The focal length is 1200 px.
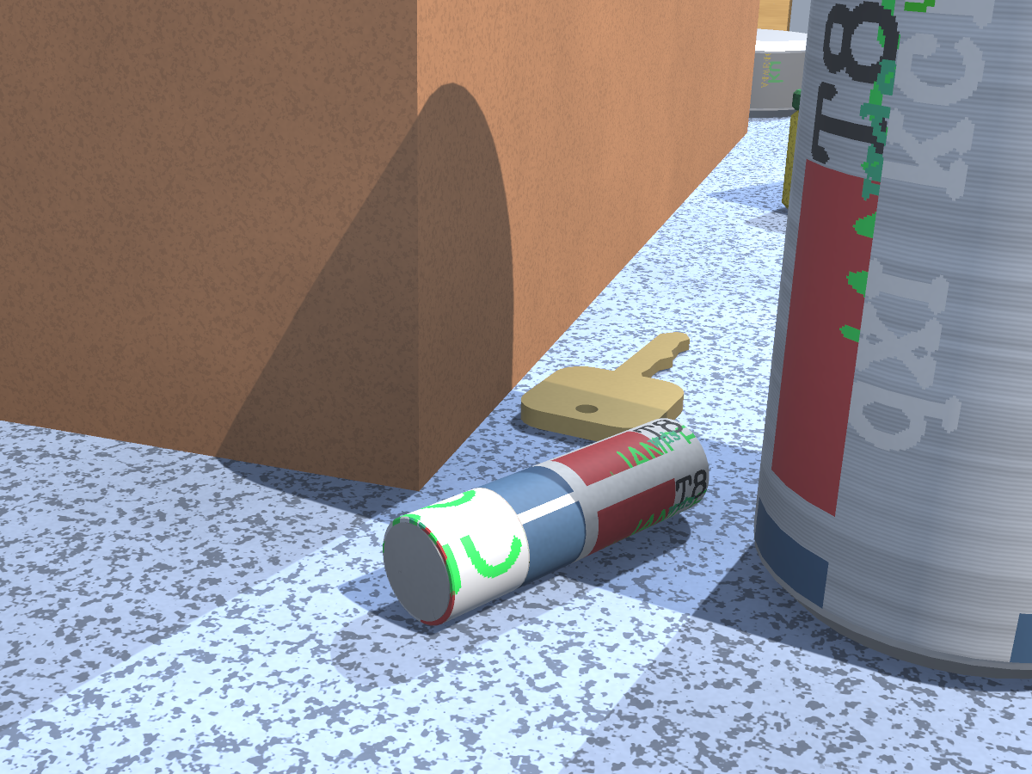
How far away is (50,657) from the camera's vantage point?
0.143 m

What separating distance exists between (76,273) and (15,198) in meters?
0.015

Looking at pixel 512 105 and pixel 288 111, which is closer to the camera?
pixel 288 111

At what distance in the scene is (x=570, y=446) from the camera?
20.4 centimetres

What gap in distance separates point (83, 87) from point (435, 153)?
55mm

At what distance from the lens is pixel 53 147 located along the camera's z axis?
0.186 metres

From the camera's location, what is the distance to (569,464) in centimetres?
16.3

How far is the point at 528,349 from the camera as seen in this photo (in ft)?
0.772

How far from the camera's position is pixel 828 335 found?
13.9cm

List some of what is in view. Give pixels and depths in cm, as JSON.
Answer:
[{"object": "battery", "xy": [541, 519], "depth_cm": 15.4}]

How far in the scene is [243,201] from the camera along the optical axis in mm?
179

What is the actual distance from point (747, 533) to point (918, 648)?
0.128ft

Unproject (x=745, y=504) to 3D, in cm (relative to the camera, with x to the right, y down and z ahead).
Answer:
(3.5, 1.8, 18.5)

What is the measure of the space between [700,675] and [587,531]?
0.085 ft

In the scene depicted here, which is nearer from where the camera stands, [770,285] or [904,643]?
[904,643]

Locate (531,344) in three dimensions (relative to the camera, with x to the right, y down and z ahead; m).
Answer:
(0.003, -0.008, 0.237)

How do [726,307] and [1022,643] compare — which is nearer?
[1022,643]

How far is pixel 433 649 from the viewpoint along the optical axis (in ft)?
0.479
